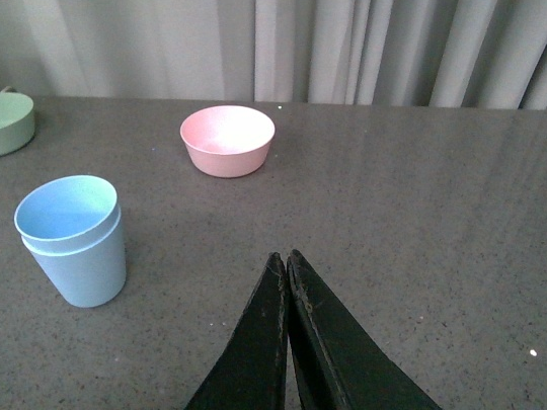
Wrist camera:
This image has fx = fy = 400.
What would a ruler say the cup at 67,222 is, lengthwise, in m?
Maybe 0.112 m.
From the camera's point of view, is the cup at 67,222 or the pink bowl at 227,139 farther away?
The pink bowl is the farther one.
